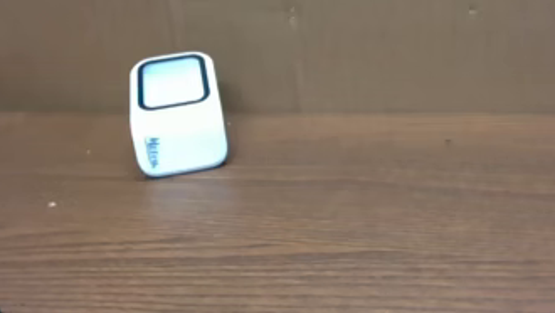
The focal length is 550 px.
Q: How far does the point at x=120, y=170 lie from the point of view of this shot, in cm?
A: It's 57 centimetres away.
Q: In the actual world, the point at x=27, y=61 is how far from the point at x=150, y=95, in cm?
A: Looks like 29 centimetres.
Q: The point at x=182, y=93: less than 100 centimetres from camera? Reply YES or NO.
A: YES
